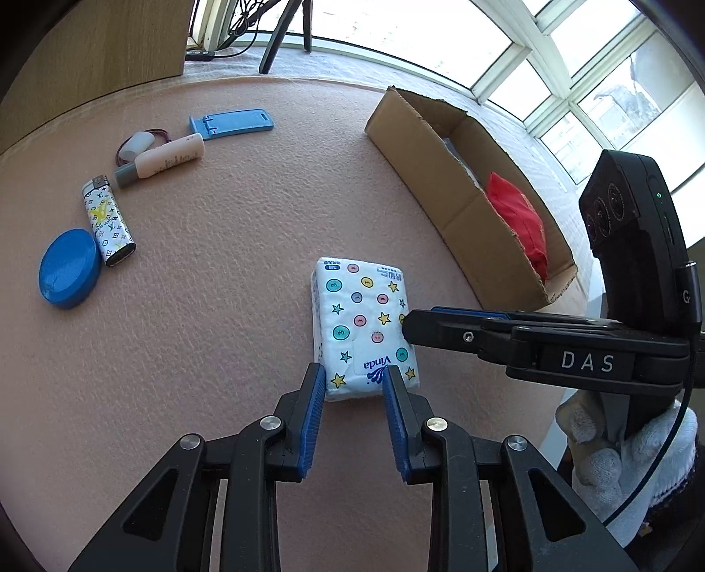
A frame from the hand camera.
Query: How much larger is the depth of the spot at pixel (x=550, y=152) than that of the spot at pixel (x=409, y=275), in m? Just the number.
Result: 0.906
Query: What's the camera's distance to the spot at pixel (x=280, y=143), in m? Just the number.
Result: 0.203
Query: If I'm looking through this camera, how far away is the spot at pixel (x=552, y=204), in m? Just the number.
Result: 0.545
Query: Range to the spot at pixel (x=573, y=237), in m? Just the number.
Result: 0.537
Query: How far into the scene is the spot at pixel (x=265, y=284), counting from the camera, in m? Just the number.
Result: 0.151
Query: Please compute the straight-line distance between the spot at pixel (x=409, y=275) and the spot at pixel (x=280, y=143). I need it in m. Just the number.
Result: 0.160
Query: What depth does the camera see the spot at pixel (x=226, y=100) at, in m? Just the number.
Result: 0.203
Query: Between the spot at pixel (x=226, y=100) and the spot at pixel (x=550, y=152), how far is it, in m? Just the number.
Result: 1.712
